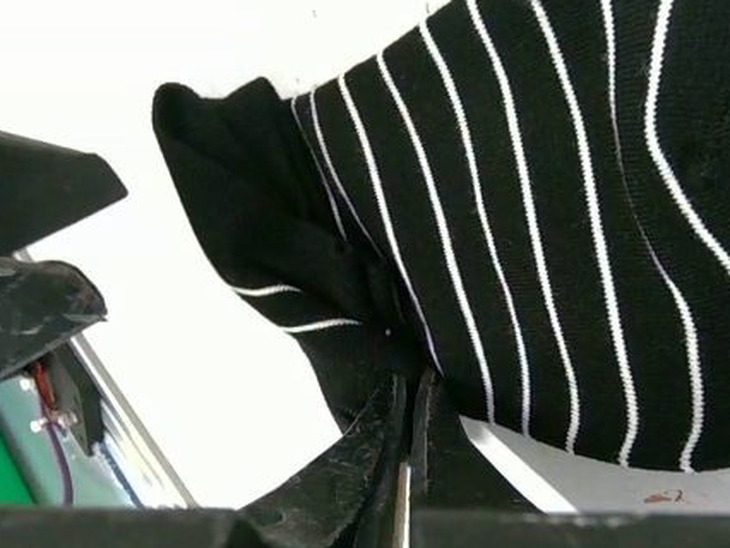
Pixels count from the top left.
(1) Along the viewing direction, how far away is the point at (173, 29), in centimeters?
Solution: ~19.6cm
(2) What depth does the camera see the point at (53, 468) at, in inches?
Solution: ~26.1in
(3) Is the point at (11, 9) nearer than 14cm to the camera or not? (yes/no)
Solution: No
